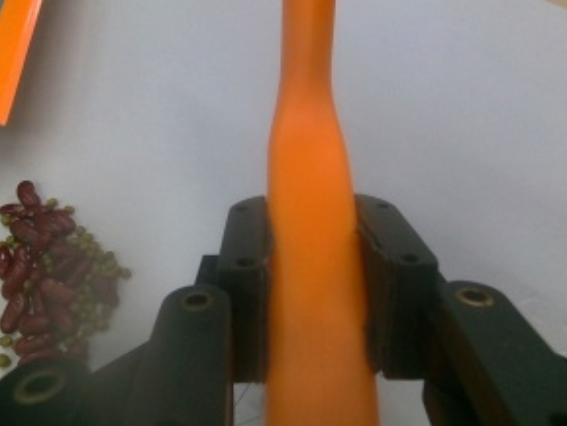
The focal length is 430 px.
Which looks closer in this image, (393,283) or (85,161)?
(393,283)

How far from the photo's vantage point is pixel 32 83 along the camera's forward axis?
0.242 metres

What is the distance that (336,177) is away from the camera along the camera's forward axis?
0.352 feet

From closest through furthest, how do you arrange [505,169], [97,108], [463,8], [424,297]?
[424,297] → [505,169] → [97,108] → [463,8]

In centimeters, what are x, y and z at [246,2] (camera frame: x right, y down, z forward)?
(-2.5, -14.0, 28.1)

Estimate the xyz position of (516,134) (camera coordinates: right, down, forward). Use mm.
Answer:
(117, -40, 217)

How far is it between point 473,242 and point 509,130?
0.237ft

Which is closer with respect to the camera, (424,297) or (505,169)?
(424,297)

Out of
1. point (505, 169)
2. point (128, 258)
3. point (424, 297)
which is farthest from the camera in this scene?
point (505, 169)

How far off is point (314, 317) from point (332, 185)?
34mm

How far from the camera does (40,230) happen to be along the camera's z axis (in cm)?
18.3

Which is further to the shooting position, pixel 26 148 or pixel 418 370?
pixel 26 148

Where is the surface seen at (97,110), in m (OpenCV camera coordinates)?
(-0.102, -0.056, 0.229)

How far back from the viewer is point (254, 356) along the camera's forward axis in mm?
80

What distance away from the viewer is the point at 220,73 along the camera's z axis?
244 mm

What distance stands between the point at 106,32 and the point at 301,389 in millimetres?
267

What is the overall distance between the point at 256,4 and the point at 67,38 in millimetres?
123

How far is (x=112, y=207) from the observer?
0.641ft

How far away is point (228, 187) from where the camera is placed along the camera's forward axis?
0.201 metres

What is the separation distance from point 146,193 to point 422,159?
0.134 m

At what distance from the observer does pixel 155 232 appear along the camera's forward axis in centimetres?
18.8

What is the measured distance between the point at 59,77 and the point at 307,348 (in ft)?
0.778

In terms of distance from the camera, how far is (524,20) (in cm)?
26.6
